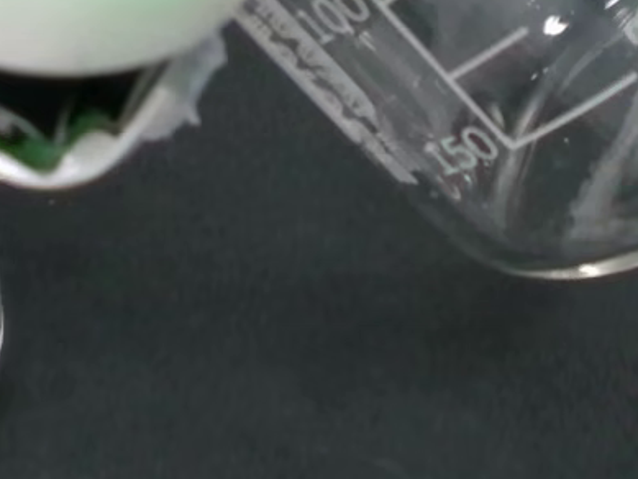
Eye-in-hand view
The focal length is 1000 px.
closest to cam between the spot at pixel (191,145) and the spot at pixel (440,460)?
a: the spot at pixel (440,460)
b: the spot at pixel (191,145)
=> a
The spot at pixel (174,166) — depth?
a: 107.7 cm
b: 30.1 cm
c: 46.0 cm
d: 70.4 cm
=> b
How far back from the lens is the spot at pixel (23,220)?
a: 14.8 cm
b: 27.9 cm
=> b
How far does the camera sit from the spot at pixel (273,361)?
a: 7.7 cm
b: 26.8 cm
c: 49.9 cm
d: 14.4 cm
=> b
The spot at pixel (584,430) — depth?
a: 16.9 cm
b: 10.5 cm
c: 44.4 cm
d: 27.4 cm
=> d
